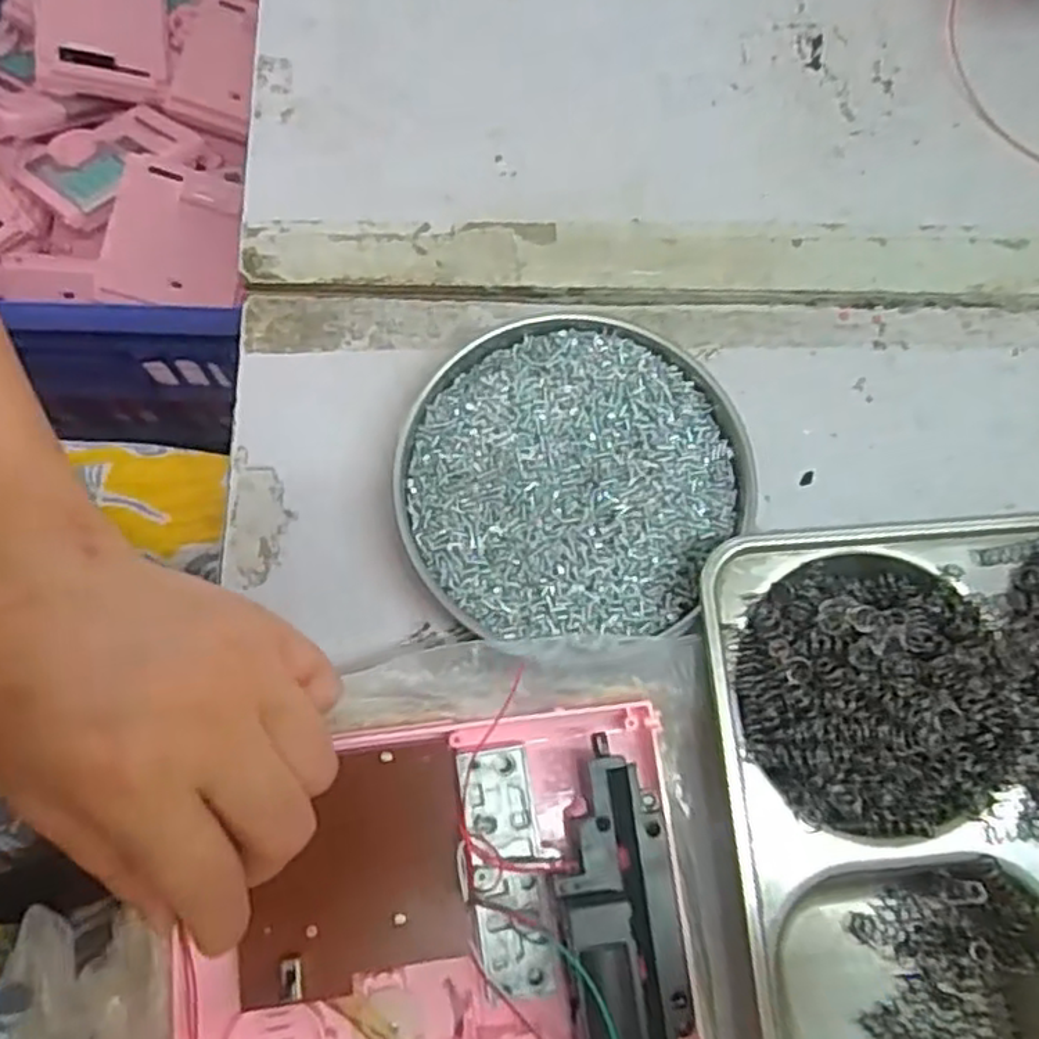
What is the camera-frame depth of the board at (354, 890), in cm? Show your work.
Edges: (347, 750), (347, 993)
True size across the line of sight ≈ 7.9 cm
Size in pixels = 993 - 750 = 243 px
Focal length ≈ 840 px
Depth = focal length × true size / size in pixels = 840 × 7.9 / 243 = 27.3 cm
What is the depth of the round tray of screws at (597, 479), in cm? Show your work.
Edges: (392, 479), (757, 479)
True size across the line of sight ≈ 14.3 cm
Size in pixels = 757 - 392 = 365 px
Depth = focal length × true size / size in pixels = 840 × 14.3 / 365 = 32.9 cm
